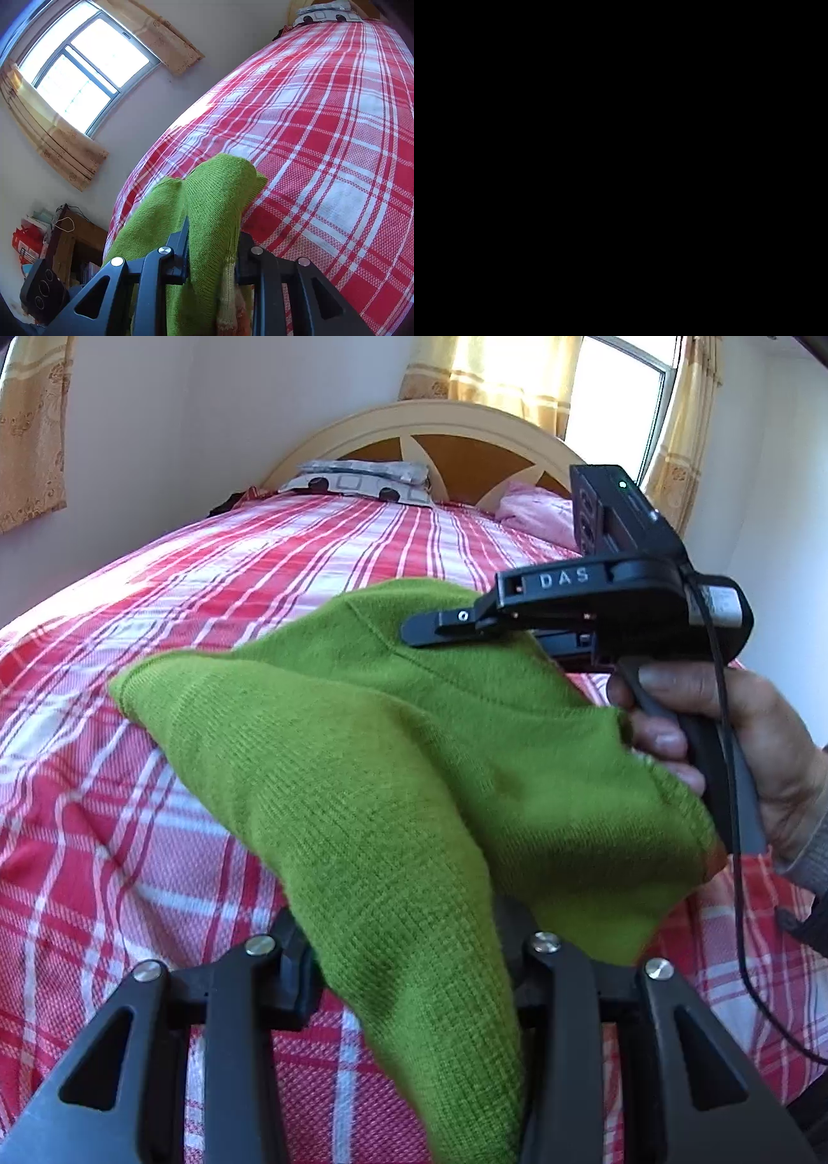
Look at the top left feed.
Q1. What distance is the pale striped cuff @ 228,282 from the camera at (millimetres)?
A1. The camera is 68 mm from the pale striped cuff @ 228,282.

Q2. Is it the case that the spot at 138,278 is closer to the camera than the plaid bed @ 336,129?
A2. yep

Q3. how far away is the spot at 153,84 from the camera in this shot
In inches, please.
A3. It's about 43.2 in away.

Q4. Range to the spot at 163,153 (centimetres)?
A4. Around 40.9 cm.

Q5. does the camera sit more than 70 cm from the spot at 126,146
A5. yep

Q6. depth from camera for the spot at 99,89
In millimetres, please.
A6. Looks like 965 mm.

